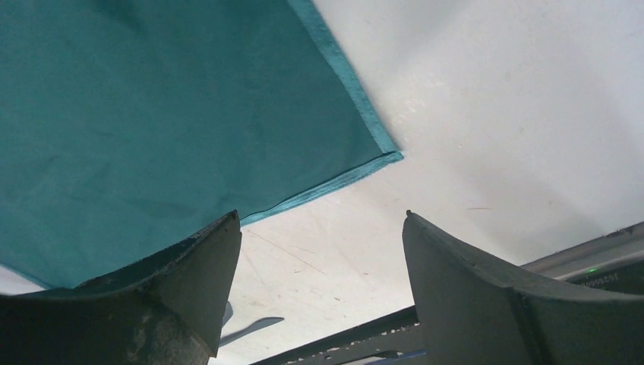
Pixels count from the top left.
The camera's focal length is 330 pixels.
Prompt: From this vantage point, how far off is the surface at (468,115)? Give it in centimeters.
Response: 17.5

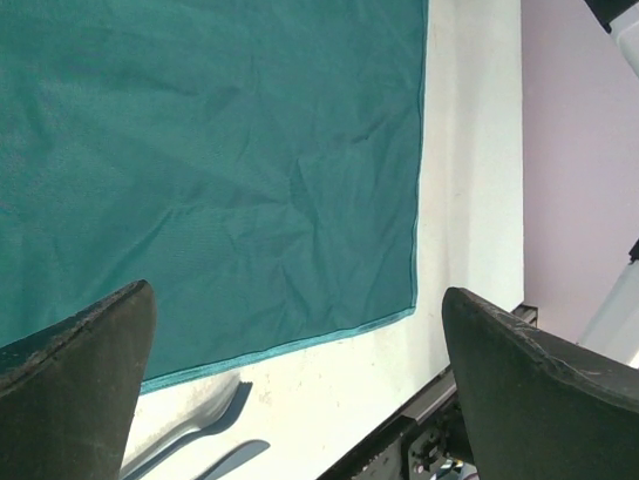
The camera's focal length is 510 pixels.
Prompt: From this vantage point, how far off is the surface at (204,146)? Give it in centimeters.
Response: 33.4

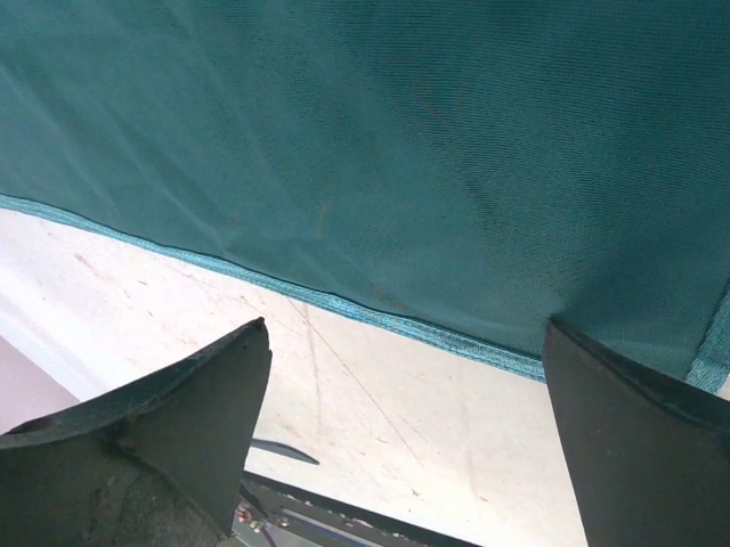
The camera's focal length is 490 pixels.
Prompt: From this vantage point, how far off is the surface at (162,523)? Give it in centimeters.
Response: 8.8

